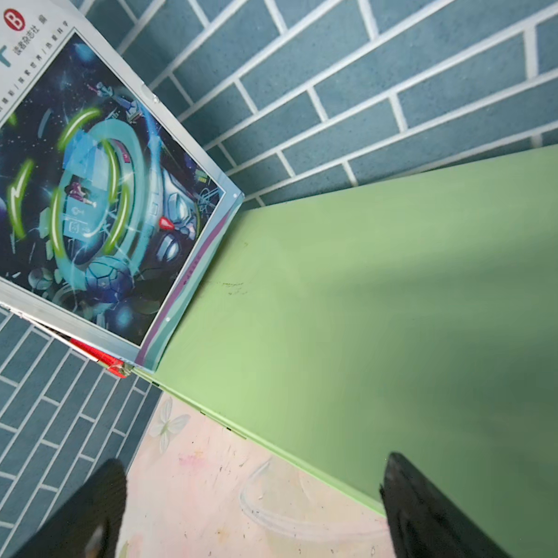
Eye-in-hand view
The end effector points straight at the cover near (1,159) after shifting 17.3 centimeters left and 6.5 centimeters up.
The gripper's remaining advance to be level with the cover near (1,159) is 17.9 centimeters.
